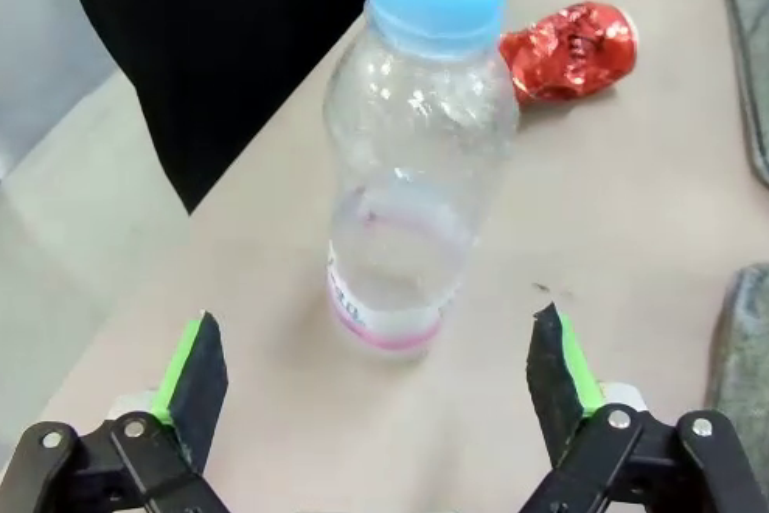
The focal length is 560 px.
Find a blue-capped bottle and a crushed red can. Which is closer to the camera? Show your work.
Blue-capped bottle: pixel (420, 101), depth ~ 12.6 cm
Crushed red can: pixel (578, 50), depth ~ 30.9 cm
Comparison: 12.6 < 30.9
Answer: blue-capped bottle
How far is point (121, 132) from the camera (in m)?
1.540
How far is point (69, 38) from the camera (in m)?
1.839
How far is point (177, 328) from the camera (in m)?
0.240
